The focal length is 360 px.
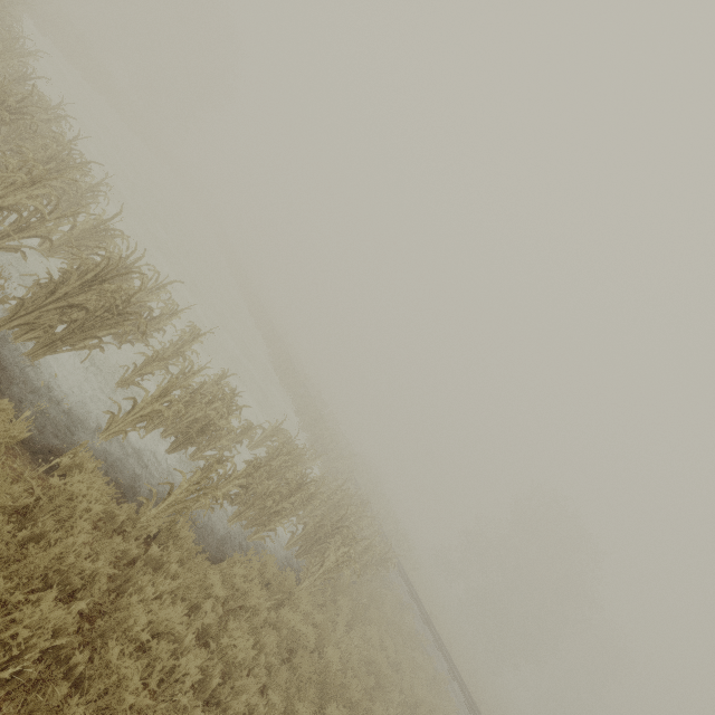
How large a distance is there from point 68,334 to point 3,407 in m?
1.56

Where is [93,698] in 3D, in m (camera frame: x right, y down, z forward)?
(-2.42, 3.13, 3.28)

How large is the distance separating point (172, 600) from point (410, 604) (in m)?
16.3

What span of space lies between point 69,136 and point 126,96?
83.6ft

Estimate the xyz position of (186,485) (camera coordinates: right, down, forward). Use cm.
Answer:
(-252, 188, 525)

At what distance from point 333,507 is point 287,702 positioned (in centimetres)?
672

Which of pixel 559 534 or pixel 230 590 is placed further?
pixel 559 534

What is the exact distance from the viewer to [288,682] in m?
6.07

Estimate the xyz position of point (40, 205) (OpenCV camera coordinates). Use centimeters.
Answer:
(-474, -228, 535)

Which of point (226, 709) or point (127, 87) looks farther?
point (127, 87)

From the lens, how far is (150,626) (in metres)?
3.91

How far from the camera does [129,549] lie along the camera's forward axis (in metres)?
4.79

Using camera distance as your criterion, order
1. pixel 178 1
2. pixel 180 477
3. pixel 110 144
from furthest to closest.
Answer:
pixel 178 1
pixel 110 144
pixel 180 477

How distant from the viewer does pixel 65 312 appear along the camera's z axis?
5.47 meters

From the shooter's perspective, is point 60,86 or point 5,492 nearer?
point 5,492

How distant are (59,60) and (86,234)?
27108 mm

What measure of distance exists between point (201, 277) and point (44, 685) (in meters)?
26.1

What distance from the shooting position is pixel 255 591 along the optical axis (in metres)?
6.05

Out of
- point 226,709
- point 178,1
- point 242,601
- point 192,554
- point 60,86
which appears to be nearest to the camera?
point 226,709
